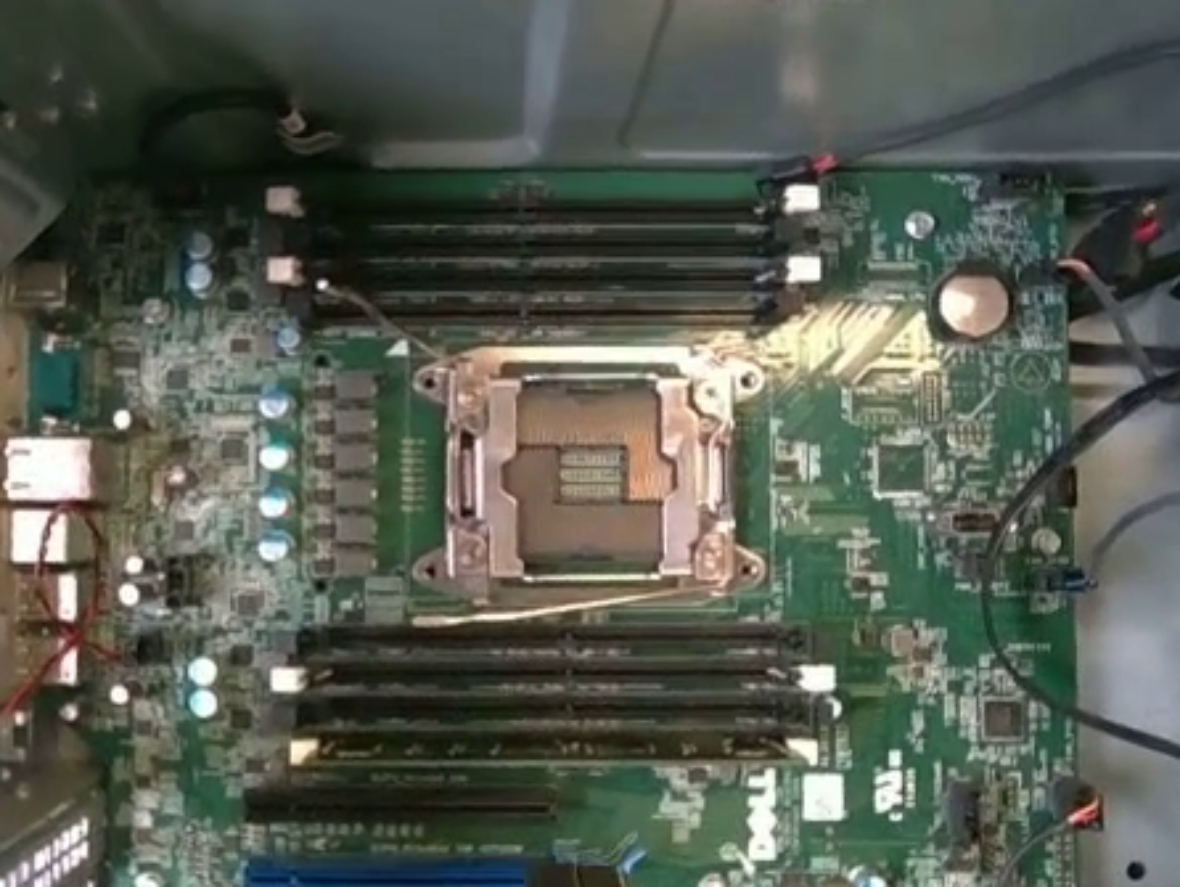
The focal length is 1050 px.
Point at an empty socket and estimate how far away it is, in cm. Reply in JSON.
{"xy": [591, 475], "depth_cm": 30.5}
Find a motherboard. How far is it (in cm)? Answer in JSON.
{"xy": [908, 501], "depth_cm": 30.4}
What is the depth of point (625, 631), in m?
0.301
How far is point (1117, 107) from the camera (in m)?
0.264
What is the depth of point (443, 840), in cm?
30.3
